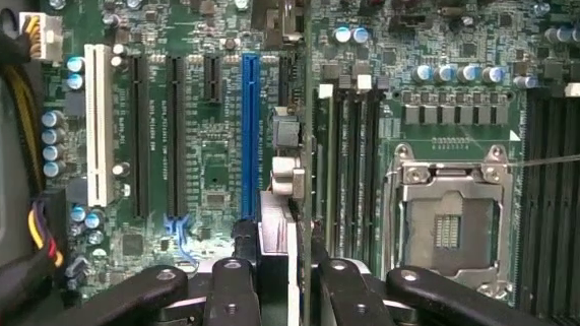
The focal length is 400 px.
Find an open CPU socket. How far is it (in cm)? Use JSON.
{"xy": [448, 225], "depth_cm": 23.0}
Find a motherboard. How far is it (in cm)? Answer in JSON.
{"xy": [203, 174], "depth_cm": 22.6}
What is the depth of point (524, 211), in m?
0.230
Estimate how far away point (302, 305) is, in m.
0.115
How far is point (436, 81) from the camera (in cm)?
22.6
